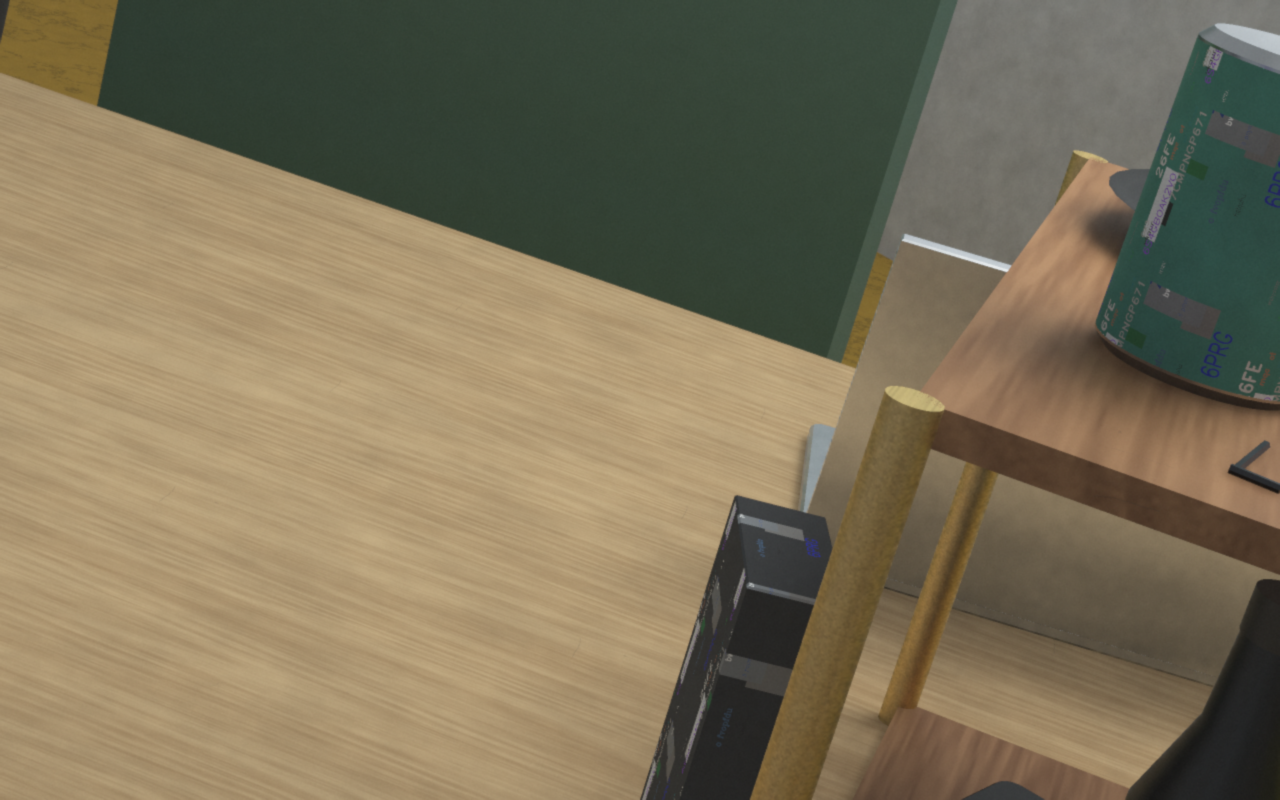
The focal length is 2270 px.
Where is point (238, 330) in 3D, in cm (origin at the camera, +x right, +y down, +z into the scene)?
(-26.3, -4.5, 148.3)

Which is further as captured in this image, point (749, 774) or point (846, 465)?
point (846, 465)

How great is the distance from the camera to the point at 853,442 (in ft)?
4.33

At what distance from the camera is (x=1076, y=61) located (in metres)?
4.91

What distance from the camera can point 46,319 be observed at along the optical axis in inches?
55.39

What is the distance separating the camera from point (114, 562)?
3.683 ft

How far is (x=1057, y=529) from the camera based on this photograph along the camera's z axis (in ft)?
4.35

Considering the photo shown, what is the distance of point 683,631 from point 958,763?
6.82 inches

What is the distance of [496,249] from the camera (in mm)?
1825

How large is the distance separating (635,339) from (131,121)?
1.620 feet

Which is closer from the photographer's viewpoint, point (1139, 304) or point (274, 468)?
point (1139, 304)

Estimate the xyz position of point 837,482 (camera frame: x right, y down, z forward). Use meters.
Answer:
(0.116, 0.049, 1.336)

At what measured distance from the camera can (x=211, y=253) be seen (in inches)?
63.65

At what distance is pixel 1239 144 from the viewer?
0.71m

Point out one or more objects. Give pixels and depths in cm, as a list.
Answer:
- hex key (1250,475): 65.4 cm

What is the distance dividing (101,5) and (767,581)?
5020 mm

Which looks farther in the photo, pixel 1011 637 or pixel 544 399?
pixel 544 399

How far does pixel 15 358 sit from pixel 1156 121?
12.289 ft
